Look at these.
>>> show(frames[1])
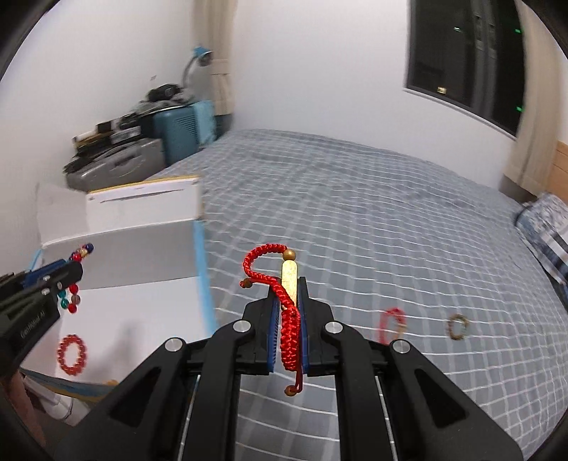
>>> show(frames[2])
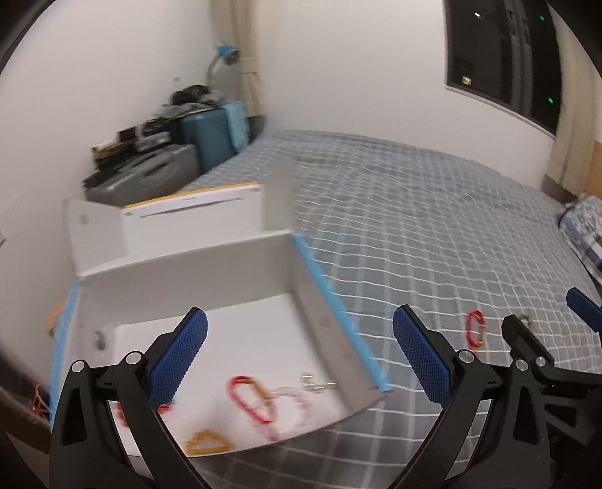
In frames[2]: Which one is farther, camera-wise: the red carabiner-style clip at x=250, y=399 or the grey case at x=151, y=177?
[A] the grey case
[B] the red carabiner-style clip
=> [A] the grey case
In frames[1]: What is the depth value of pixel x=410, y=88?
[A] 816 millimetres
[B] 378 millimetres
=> [A] 816 millimetres
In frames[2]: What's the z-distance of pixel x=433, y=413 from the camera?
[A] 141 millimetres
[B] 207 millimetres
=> [B] 207 millimetres
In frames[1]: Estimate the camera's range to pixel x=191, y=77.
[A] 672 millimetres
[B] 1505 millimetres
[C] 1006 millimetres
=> [C] 1006 millimetres
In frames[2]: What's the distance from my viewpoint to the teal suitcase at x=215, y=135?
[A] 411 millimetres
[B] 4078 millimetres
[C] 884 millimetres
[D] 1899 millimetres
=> [C] 884 millimetres
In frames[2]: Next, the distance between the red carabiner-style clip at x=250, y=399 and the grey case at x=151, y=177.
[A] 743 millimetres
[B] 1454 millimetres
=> [A] 743 millimetres
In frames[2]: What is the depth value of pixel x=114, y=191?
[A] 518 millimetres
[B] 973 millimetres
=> [A] 518 millimetres
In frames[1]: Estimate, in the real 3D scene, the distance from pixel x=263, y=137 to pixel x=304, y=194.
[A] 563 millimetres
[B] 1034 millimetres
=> [A] 563 millimetres
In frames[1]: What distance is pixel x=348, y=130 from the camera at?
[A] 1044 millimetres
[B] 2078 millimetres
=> [A] 1044 millimetres
